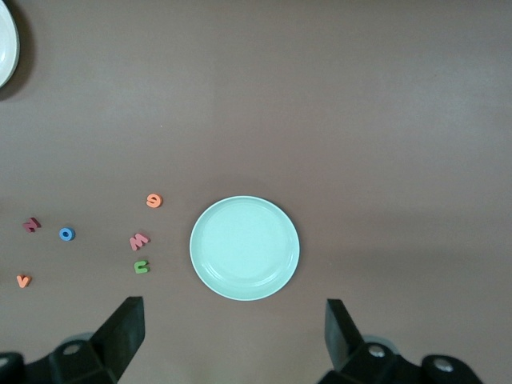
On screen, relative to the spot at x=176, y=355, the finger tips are higher.
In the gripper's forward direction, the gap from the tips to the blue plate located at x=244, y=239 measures 40.5 cm.
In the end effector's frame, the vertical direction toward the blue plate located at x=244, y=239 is down.
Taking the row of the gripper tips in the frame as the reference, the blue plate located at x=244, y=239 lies above it.
